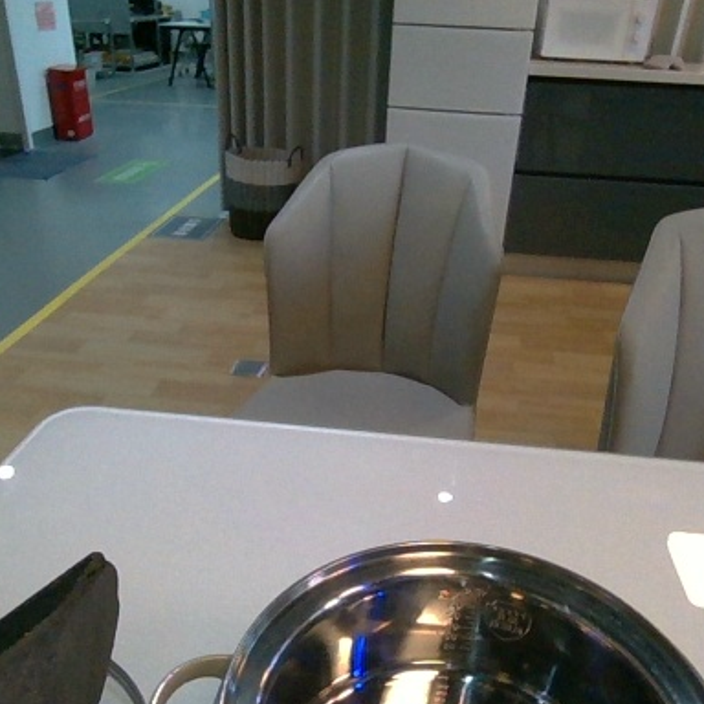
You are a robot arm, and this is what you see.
[request] Looking down from my wrist, is the pot seen at 433,701 off to my left? Yes or no?
[reply] no
[request] how far do the fingers have to go forward to get to the pot seen at 433,701
(in m) Tell me briefly.
[reply] 0.219 m forward.
[request] by how far is the pot seen at 433,701 above or below the gripper axis in the wrist cam image
(in m) Tell me briefly.
[reply] Roughly 0.287 m down.
